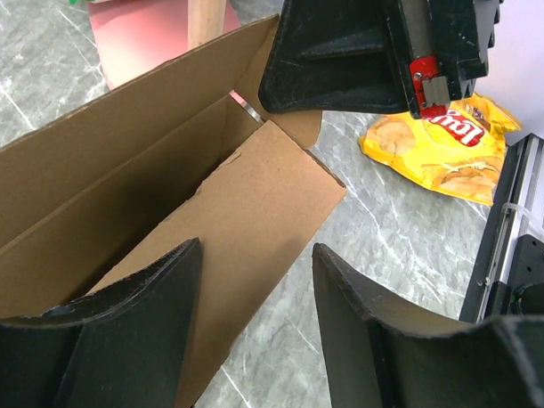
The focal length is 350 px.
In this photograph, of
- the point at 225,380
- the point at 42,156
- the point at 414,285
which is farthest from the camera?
the point at 414,285

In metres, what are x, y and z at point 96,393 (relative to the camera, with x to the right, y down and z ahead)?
(-0.034, 0.037, 0.066)

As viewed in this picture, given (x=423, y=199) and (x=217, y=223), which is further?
(x=423, y=199)

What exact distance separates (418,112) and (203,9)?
227 millimetres

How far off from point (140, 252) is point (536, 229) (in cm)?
51.0

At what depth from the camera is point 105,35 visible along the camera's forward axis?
39.8cm

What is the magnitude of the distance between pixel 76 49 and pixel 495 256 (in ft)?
1.872

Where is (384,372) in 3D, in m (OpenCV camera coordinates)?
(0.019, 0.029, 0.059)

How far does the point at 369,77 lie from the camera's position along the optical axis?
0.135 metres

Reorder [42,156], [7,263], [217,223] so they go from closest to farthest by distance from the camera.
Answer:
[42,156] → [7,263] → [217,223]

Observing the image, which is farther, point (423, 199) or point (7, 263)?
point (423, 199)

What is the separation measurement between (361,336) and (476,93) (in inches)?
22.39

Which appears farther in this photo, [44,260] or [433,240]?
[433,240]

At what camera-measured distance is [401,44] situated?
0.102 m

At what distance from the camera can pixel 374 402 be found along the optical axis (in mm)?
68

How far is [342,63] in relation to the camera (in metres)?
0.137

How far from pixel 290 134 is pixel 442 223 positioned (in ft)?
1.040

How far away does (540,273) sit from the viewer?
0.417 meters

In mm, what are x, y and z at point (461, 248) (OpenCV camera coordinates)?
(227, 53, 417)

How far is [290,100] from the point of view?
0.163 m

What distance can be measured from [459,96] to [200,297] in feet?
0.392

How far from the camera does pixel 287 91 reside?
6.36 inches

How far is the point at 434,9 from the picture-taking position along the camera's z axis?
9.1 centimetres
